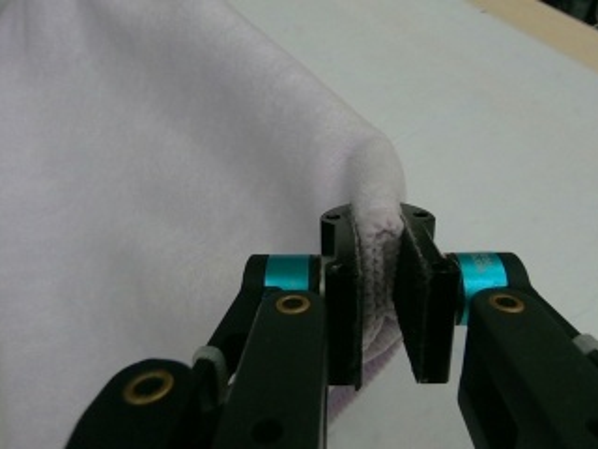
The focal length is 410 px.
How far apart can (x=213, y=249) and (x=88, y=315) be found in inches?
2.59

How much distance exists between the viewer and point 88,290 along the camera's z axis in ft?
0.668

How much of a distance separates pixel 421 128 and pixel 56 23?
0.840 ft

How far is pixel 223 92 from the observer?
0.209m

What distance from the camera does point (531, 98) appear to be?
24.3 cm

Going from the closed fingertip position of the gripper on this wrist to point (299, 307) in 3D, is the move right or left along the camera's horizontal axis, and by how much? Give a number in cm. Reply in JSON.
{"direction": "left", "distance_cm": 1.8}

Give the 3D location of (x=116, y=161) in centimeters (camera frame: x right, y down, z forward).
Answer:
(-10.2, -3.5, 23.8)

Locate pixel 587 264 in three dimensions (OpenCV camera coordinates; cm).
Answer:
(13.4, 1.9, 17.8)

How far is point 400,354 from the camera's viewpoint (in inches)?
6.56

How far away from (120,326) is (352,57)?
8.88 inches

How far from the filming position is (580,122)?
8.96 inches

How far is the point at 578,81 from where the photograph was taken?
248 millimetres

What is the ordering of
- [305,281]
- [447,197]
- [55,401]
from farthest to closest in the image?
1. [447,197]
2. [55,401]
3. [305,281]

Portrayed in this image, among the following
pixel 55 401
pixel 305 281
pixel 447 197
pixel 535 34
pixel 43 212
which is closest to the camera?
pixel 305 281

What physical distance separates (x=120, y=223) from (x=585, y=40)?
347 millimetres

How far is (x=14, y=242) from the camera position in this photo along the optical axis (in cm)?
22.8

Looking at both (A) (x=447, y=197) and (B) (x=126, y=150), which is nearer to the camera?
(A) (x=447, y=197)

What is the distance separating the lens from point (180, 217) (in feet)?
0.678

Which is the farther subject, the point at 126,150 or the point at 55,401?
the point at 126,150

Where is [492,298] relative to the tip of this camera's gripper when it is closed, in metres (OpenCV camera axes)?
(0.015, 0.006, -0.044)

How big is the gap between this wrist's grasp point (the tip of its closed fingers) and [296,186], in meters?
0.069

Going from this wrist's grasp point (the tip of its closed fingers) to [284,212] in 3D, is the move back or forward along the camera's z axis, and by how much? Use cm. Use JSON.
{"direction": "forward", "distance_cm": 6.8}

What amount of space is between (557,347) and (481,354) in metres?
0.012

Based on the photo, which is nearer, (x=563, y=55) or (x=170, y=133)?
(x=170, y=133)

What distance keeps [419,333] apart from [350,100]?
206 millimetres

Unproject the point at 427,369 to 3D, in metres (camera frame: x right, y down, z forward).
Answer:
(0.026, 0.029, 0.080)

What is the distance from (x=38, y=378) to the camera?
0.182 m
